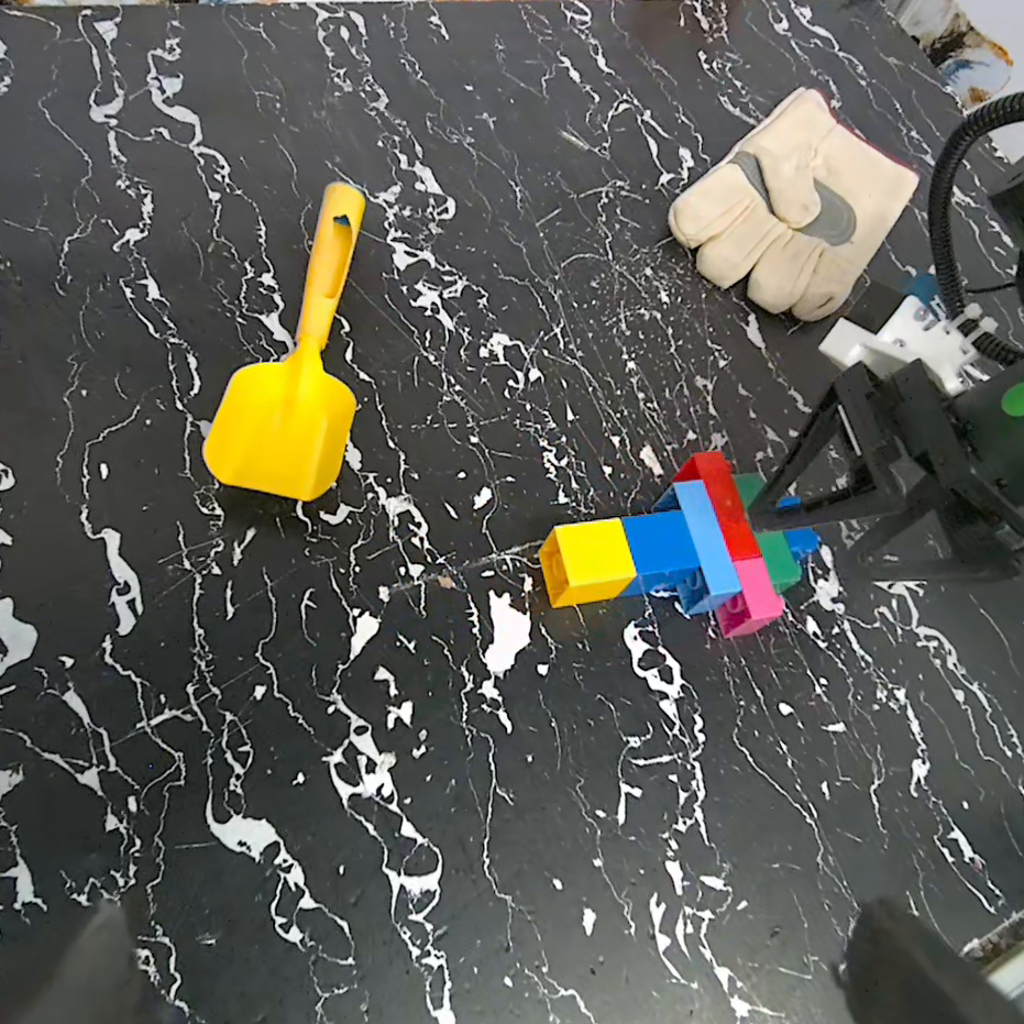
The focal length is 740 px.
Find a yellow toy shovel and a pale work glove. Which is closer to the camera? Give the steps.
Yellow toy shovel: at (281, 428), depth ≈ 37.3 cm
Pale work glove: at (786, 218), depth ≈ 55.6 cm
Compare the depths: 37.3 < 55.6
Closer: yellow toy shovel
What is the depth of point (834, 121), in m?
0.626
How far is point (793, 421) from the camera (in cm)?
49.1
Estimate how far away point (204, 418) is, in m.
0.396
